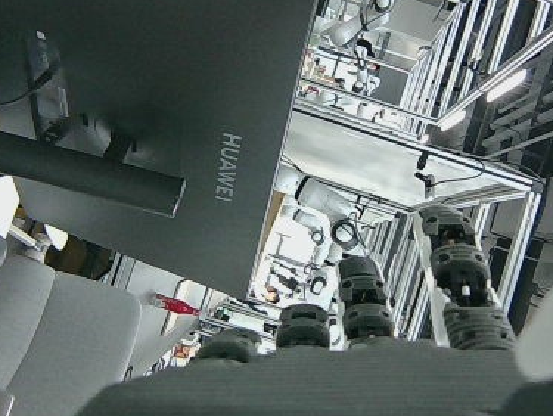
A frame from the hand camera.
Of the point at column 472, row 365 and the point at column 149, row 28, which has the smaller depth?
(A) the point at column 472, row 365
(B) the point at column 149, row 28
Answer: A
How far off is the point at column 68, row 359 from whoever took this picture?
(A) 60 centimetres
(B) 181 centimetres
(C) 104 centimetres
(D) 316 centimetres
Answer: B
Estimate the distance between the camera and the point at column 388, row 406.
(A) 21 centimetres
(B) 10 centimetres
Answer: B
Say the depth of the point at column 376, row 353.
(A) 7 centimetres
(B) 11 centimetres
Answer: B
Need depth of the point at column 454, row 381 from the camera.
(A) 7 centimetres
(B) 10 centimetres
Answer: B
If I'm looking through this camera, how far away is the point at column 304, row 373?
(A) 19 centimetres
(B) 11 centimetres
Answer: B
